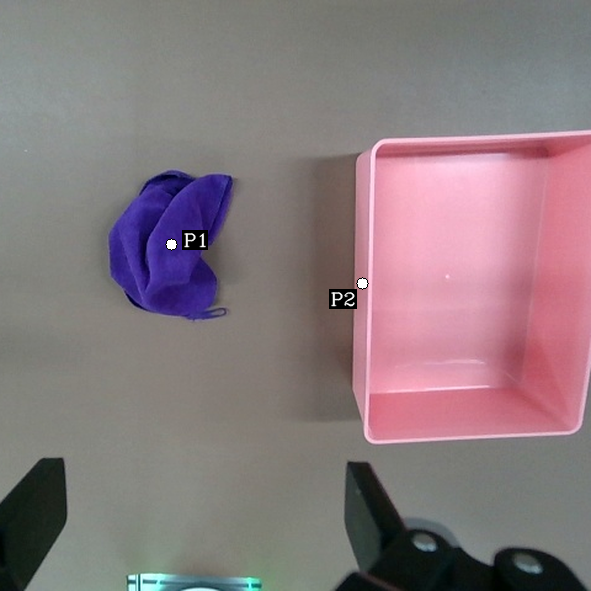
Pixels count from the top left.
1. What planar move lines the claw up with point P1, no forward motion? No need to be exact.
59 mm to the left and 76 mm up.
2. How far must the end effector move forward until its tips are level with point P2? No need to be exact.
Around 354 mm.
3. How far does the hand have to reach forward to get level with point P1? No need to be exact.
Around 343 mm.
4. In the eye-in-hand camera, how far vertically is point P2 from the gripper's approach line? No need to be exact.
34 mm up.
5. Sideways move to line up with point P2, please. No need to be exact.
144 mm to the right.
